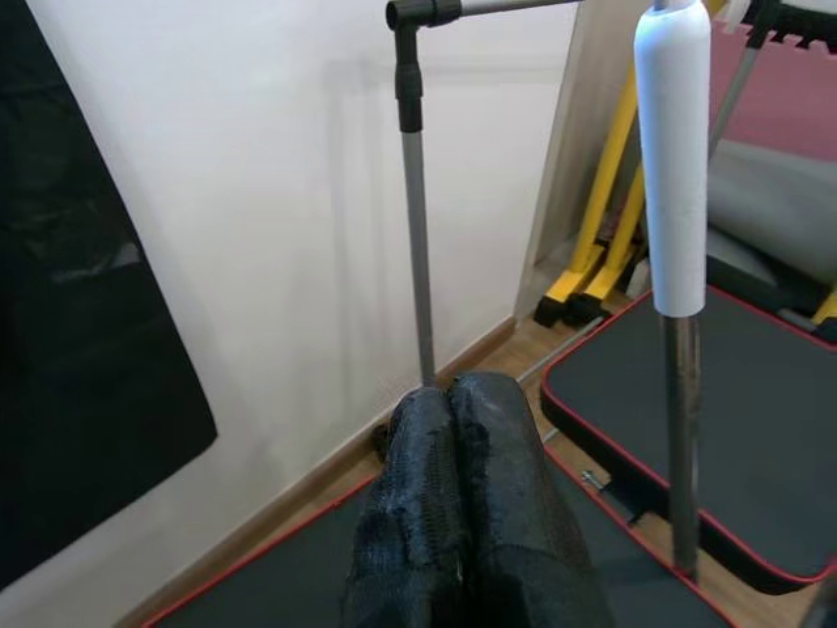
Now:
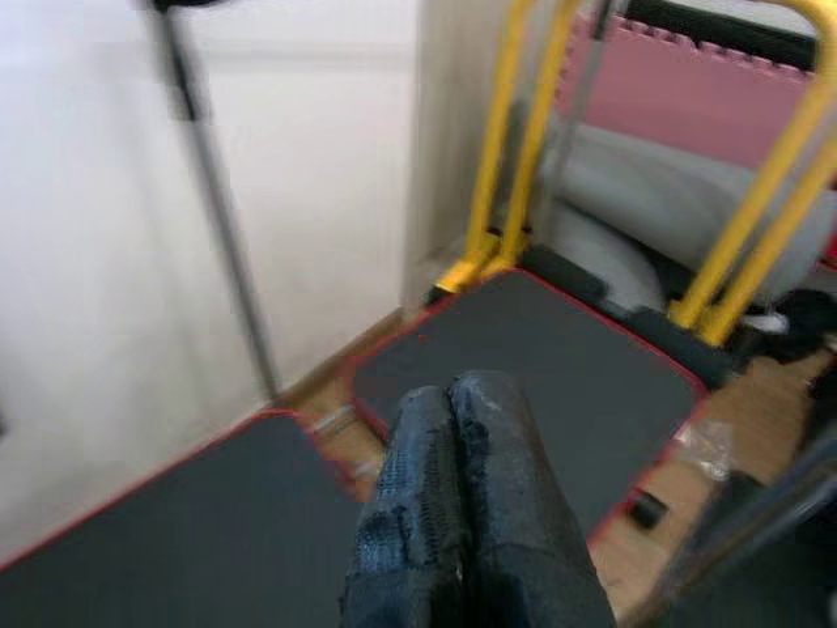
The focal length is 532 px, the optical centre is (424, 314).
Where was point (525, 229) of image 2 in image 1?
[634, 241]
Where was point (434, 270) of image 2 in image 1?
[540, 279]
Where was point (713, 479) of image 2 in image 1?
out of view
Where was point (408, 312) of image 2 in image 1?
[519, 321]
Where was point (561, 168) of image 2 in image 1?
hidden
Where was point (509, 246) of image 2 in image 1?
[615, 257]
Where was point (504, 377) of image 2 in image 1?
on the gripper
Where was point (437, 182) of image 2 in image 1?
[554, 193]
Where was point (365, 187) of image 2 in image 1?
[503, 198]
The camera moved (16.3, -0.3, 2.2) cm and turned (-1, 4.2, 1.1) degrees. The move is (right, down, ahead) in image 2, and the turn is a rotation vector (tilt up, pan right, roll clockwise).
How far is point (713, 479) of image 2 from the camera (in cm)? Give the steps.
Match in image 1: out of view, so can't triangulate
Depth ≈ 99.1 cm
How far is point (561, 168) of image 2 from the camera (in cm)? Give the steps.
Match in image 1: hidden, so can't triangulate
Depth ≈ 90.6 cm
